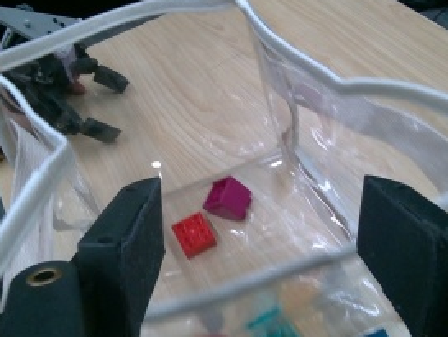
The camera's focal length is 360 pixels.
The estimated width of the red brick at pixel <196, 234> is 0.031m.
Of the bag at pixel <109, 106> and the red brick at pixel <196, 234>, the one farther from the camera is the bag.
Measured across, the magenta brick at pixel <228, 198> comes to 0.043m.
